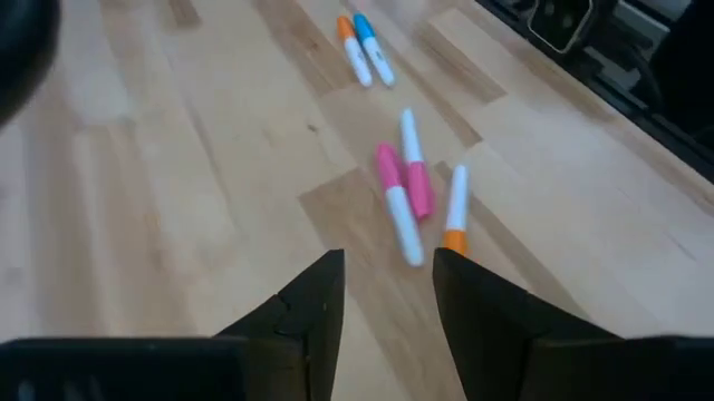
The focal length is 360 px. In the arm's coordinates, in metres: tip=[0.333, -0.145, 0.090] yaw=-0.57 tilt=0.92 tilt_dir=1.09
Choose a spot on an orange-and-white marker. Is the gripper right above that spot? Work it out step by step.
Orange-and-white marker: pixel (346, 31)
Where the gripper would land: (402, 338)
Error right in the picture ≈ -0.032 m
Error up in the picture ≈ 0.253 m
Picture right, in the arm's axes = (cos(yaw), sin(yaw)) = (cos(-0.57), sin(-0.57)) = (0.842, -0.540)
Picture up, in the arm's axes = (-sin(yaw), cos(yaw)) = (0.540, 0.842)
Move = error right × picture right + error up × picture up = -0.032 × (0.842, -0.540) + 0.253 × (0.540, 0.842) = (0.110, 0.230) m
New position = tip + move = (0.333, -0.145) + (0.110, 0.230) = (0.443, 0.085) m
Length of the move = √(0.110² + 0.230²) = 0.255 m
Lined up (within 0.02 m)? 0.255 ≥ 0.02, so no
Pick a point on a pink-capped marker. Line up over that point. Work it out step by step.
Pink-capped marker: pixel (387, 159)
Where the gripper would land: (402, 338)
Error right in the picture ≈ -0.002 m
Error up in the picture ≈ 0.111 m
Picture right, in the arm's axes = (cos(yaw), sin(yaw)) = (cos(-0.57), sin(-0.57)) = (0.842, -0.540)
Picture up, in the arm's axes = (-sin(yaw), cos(yaw)) = (0.540, 0.842)
Move = error right × picture right + error up × picture up = -0.002 × (0.842, -0.540) + 0.111 × (0.540, 0.842) = (0.058, 0.095) m
New position = tip + move = (0.333, -0.145) + (0.058, 0.095) = (0.391, -0.050) m
Length of the move = √(0.058² + 0.095²) = 0.111 m
Lined up before the move (within 0.02 m)? 0.111 ≥ 0.02, so no
